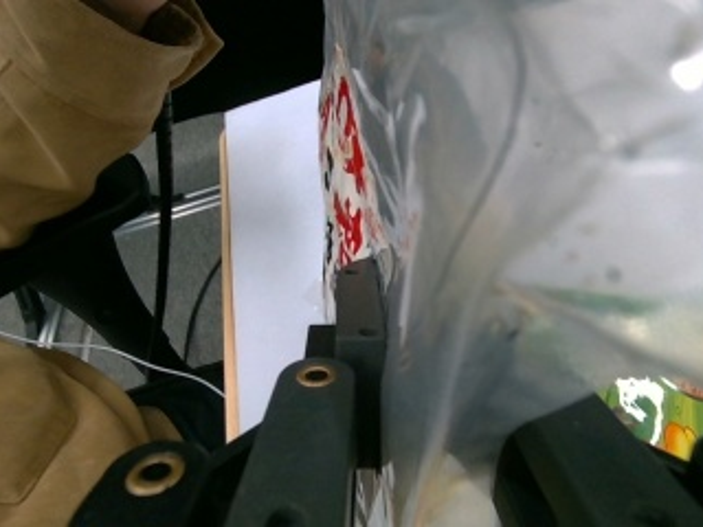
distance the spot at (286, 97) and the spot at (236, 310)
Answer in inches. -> 9.0 inches
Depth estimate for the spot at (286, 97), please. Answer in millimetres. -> 457 millimetres
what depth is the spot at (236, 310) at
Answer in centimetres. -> 33.4 centimetres
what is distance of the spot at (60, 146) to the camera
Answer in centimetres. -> 29.8 centimetres
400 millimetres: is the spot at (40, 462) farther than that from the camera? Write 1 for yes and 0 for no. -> 0
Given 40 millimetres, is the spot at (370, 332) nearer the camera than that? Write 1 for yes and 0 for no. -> 0
